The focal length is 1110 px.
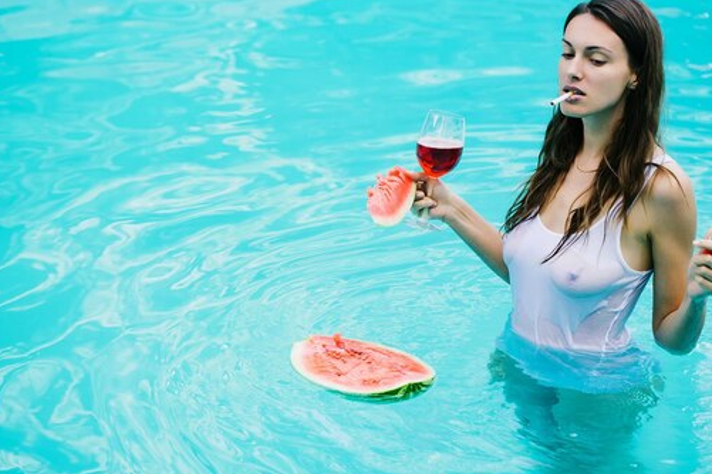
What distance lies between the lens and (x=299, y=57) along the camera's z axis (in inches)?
337

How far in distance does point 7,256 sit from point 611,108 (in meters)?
3.36

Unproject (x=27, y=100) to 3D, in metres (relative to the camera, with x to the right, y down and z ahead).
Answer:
(-2.28, -0.95, 7.71)

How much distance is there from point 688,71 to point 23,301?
5313 millimetres

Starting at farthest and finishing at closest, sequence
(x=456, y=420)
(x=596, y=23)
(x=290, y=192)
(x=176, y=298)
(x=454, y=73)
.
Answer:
(x=454, y=73) > (x=290, y=192) > (x=176, y=298) > (x=456, y=420) > (x=596, y=23)

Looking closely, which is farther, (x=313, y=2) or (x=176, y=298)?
(x=313, y=2)

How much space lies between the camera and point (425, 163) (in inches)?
147

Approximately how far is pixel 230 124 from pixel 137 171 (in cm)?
90

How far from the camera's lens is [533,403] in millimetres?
4144

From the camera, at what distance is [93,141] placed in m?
7.15

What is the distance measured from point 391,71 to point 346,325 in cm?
370

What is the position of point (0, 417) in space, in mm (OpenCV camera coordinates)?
(-1411, 719, 4399)

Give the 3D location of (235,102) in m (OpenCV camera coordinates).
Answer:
(-0.85, -0.94, 7.80)

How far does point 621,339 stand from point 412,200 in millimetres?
930

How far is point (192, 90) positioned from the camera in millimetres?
7991

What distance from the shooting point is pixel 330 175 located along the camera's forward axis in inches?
265

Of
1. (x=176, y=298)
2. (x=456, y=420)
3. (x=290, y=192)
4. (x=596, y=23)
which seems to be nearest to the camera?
(x=596, y=23)

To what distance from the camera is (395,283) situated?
5.48m

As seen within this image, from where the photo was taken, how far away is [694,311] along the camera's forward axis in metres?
3.51

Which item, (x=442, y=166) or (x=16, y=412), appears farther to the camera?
(x=16, y=412)

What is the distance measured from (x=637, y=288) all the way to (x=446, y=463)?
0.96 metres

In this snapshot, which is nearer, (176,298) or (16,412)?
(16,412)

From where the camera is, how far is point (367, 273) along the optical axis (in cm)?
557
